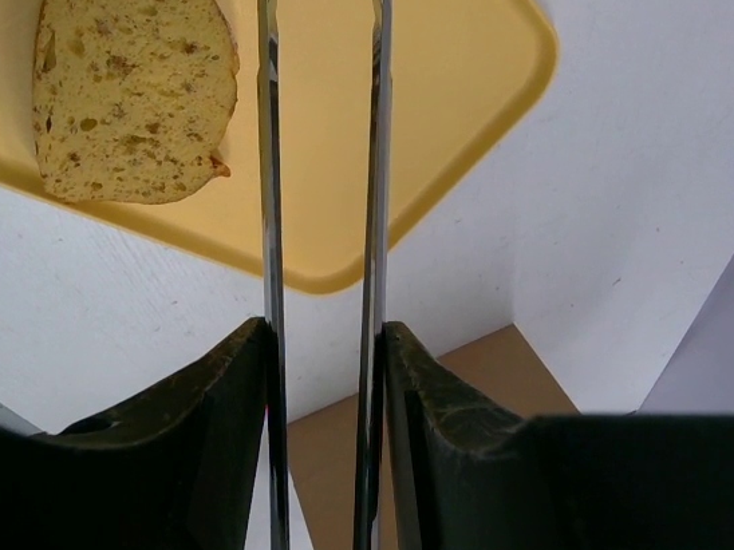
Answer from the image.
In which direction and by how much should the end effector translate sideways to align with the yellow tray at 476,46?
(A) 0.077 metres right
(B) 0.077 metres left
=> A
From the jaws, how far left or right is the thick yellowish bread slice at 135,67?
(A) 0.081 metres left
(B) 0.081 metres right
=> A
How much farther forward along the tool axis is the thick yellowish bread slice at 135,67 than the fingertips?
(A) 0.048 metres
(B) 0.075 metres
(C) 0.031 metres
(D) 0.117 metres
=> D
